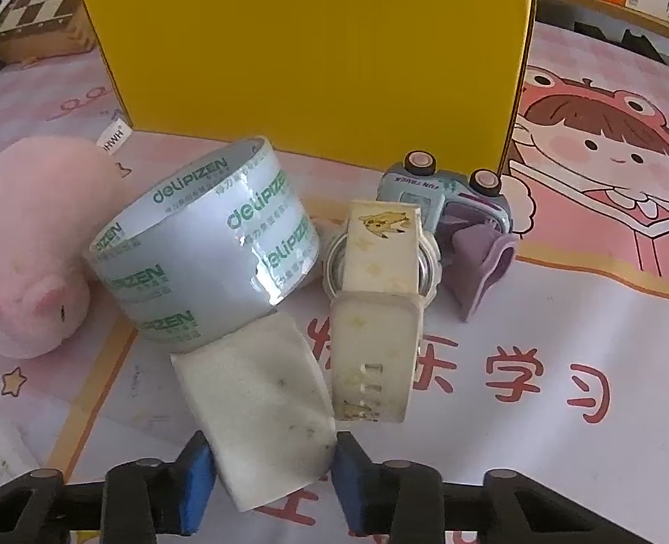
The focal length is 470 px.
What is the distance between the camera and the spot at (165, 476)?
[A] 0.090 metres
[B] 0.177 metres
A

If I'm looking through this camera, how far away is the spot at (662, 278)?
[A] 0.220 metres
[B] 0.339 metres
A

From the camera, how far is the spot at (621, 300)?
[A] 0.211 metres
[B] 0.347 metres
A

Depth of the spot at (371, 38) from the viewer?
[A] 0.192 metres
[B] 0.118 metres
A

Depth to the spot at (256, 202), please.
[A] 0.154 metres
[B] 0.060 metres
[C] 0.037 metres
[D] 0.096 metres
A

For this image, determine the depth of the spot at (285, 108).
[A] 0.120 metres
[B] 0.240 metres
[C] 0.060 metres
[D] 0.479 metres
B

The spot at (335, 174) — depth?
[A] 0.469 metres
[B] 0.260 metres
B

